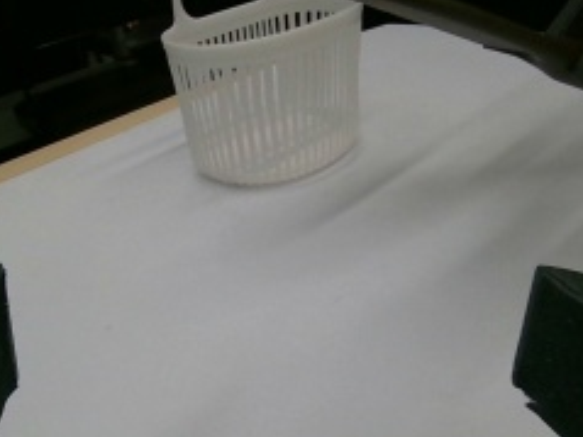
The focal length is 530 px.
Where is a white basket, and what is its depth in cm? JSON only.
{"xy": [264, 57], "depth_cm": 30.1}
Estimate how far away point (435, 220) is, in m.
0.299
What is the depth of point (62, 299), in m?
0.286
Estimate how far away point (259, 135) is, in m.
0.329
